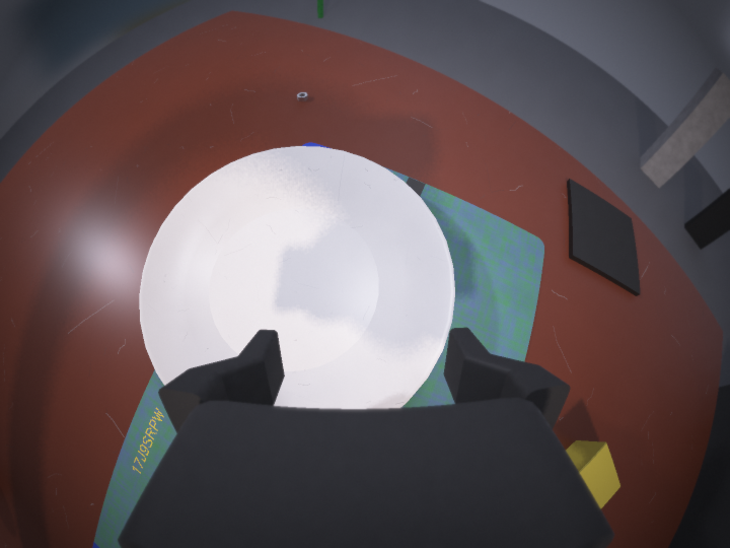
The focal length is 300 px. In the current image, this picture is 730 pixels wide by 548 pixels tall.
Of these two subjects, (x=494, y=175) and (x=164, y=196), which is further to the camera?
(x=494, y=175)

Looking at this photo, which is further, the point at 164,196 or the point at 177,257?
the point at 164,196

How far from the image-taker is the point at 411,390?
13.8 cm

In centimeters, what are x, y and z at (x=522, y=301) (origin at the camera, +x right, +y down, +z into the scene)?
(10.9, 1.9, 18.7)

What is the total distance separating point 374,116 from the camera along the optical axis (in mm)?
251

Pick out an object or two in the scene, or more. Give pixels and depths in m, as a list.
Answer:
- nut [302, 96]: 0.251 m
- tile [601, 237]: 0.214 m
- plate [303, 277]: 0.179 m

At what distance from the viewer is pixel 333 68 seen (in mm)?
285

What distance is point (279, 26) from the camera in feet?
1.118

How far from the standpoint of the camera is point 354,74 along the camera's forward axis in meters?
0.281

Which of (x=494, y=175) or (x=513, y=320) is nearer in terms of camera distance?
(x=513, y=320)

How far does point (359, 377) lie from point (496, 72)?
87.97 inches

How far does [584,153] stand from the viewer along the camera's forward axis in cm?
134.8

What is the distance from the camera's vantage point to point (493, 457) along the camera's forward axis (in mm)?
44

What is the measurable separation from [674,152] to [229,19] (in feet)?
8.144

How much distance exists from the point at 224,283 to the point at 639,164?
258.8cm

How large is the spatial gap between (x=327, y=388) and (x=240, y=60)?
15.24 inches

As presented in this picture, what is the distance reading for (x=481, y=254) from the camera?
0.199 meters

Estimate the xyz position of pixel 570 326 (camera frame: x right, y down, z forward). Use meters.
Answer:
(0.153, 0.039, 0.184)
